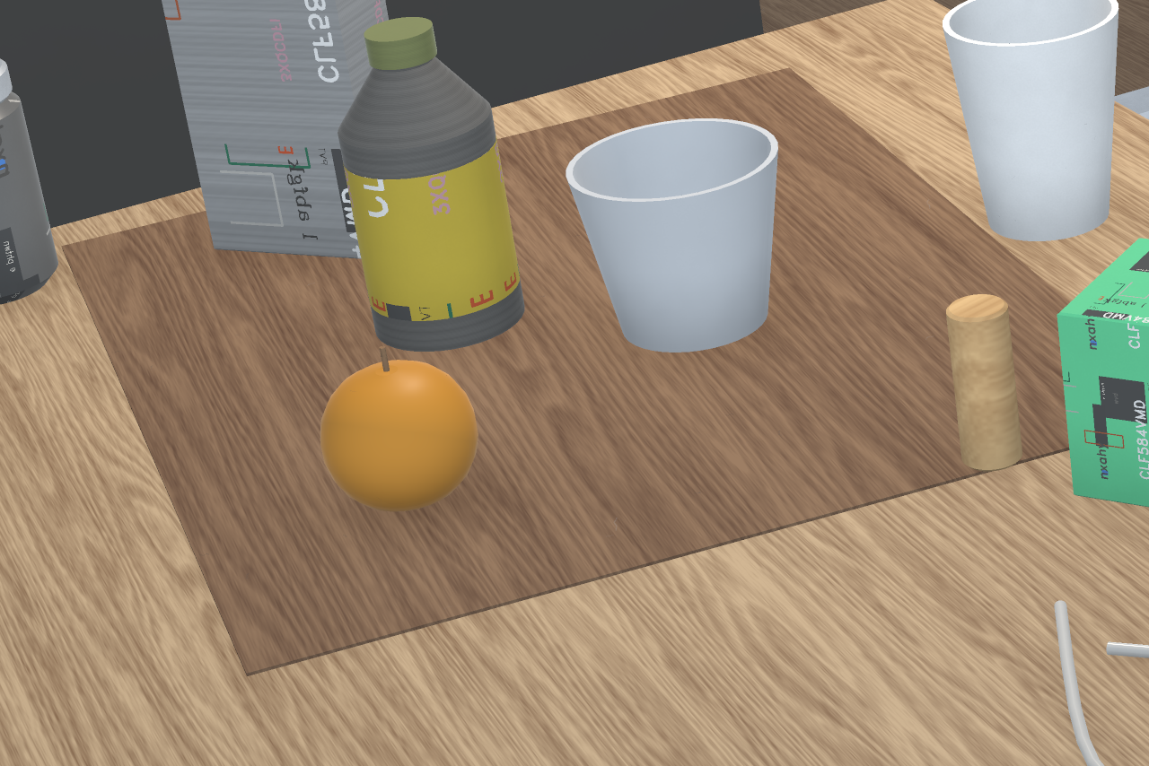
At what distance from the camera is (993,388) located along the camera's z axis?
1.242 metres

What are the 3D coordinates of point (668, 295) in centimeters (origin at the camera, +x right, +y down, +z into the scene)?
(4.0, -3.7, 138.1)

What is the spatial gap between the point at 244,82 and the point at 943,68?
0.369 metres

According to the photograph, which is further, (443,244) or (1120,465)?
(443,244)

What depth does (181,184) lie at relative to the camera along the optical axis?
1946mm

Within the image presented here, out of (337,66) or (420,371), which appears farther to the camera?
(337,66)

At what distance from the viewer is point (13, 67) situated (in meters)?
1.884

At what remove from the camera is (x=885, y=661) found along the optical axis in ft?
3.755

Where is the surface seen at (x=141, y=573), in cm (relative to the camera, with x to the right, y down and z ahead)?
(-17.1, 7.5, 128.9)

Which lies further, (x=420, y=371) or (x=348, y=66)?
(x=348, y=66)

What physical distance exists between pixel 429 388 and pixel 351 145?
173mm

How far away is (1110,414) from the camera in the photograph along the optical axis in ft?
3.952

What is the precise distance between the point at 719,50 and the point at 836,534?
21.88 inches

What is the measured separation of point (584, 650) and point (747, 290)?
0.849 ft

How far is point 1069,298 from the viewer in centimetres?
139.3

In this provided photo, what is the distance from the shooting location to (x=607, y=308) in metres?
1.452

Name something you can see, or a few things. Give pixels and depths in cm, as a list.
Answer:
- cylinder (984,382): 124.1 cm

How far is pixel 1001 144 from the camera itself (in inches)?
56.37
